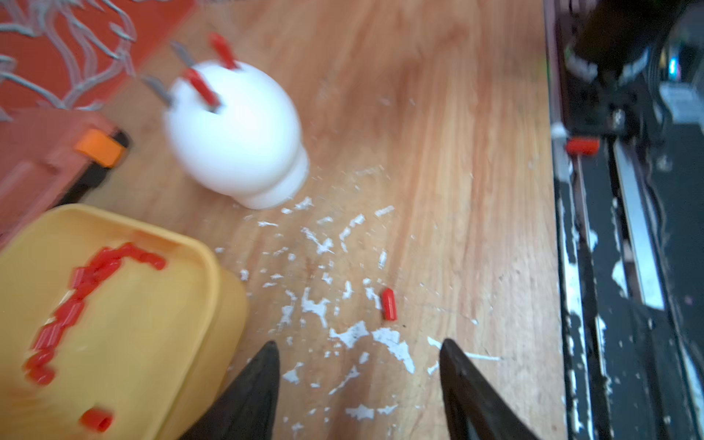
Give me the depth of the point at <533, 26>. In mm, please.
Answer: about 330mm
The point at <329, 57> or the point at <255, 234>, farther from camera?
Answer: the point at <329, 57>
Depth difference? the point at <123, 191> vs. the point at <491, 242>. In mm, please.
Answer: about 128mm
